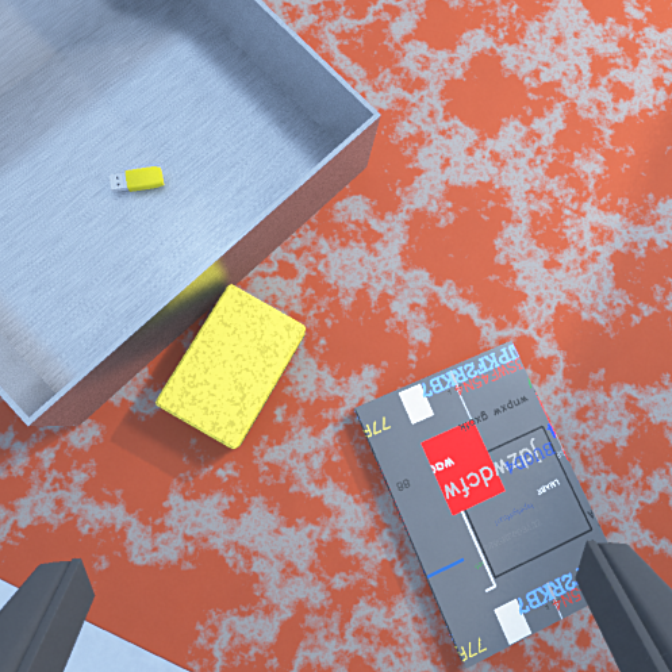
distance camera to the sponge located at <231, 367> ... 0.350 m
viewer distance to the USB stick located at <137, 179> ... 0.382 m
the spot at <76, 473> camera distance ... 0.355 m
